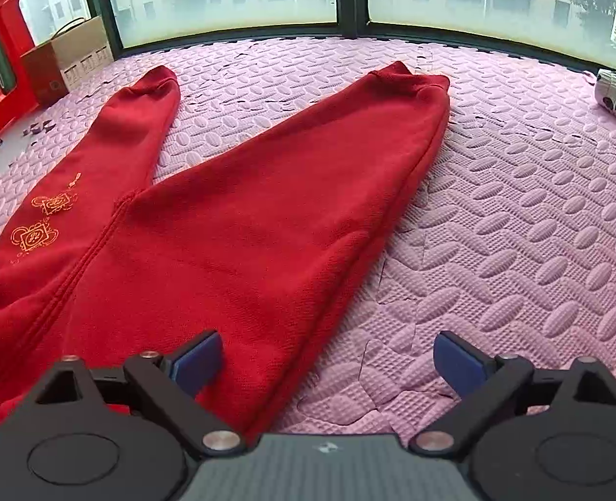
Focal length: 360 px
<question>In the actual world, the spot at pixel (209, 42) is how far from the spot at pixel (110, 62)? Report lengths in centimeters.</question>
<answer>About 28.5 centimeters.</answer>
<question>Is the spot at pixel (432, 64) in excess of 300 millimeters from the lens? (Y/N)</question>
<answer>Y</answer>
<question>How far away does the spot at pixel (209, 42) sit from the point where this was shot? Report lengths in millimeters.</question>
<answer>Maybe 639 millimeters.</answer>
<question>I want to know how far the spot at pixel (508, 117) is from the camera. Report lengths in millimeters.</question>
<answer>It's 322 millimeters away.</answer>
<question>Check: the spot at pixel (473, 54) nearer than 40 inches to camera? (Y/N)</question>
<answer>Y</answer>
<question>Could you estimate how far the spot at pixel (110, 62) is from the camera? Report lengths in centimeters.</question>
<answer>It's roughly 69.9 centimeters from the lens.</answer>
